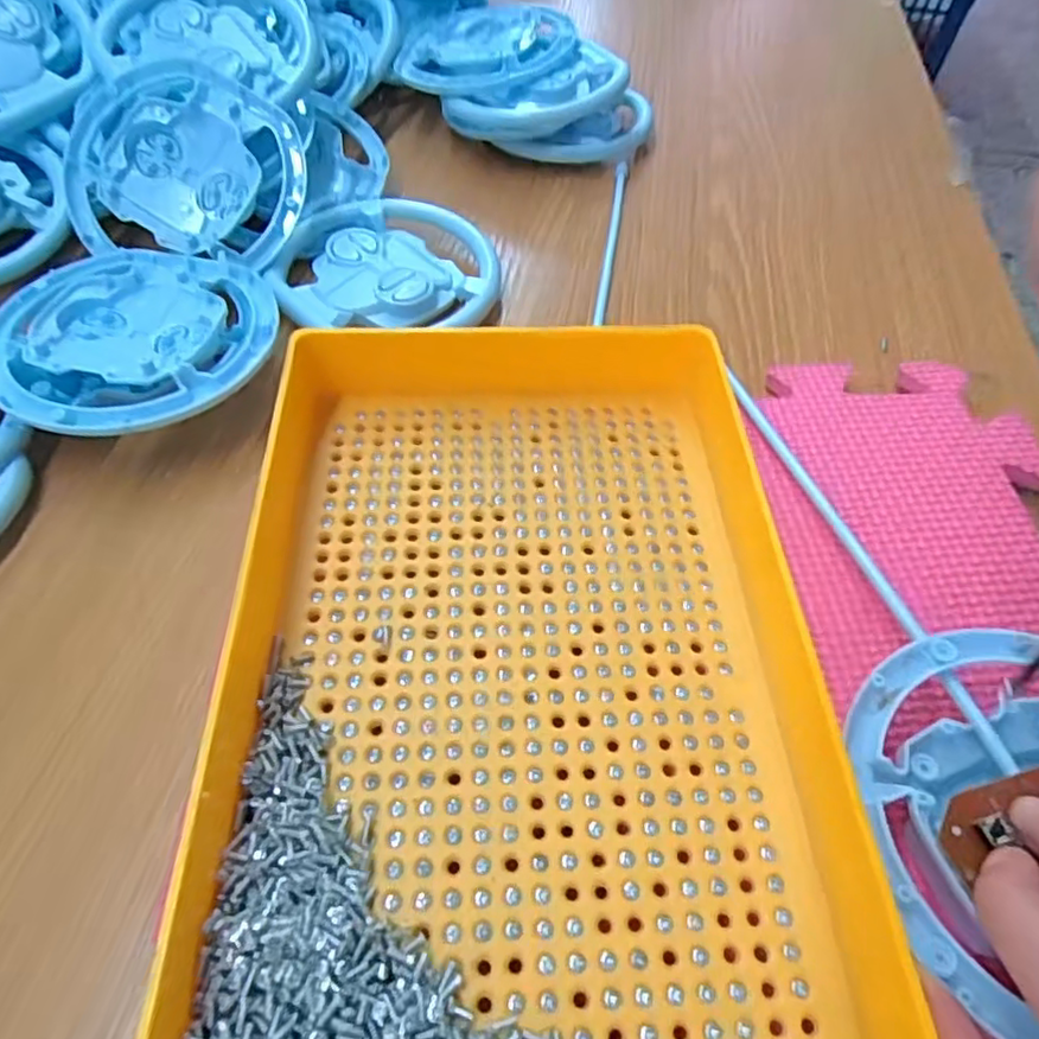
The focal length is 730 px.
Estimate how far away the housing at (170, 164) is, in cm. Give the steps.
Opposite edges: (64, 167), (307, 167)
Physical span ≈ 11.1 cm
Span in the image = 307 − 64 = 243 px
Distance from the camera = focal length × physical span ÷ span in the image = 730 × 11.1 ÷ 243 = 33.3 cm
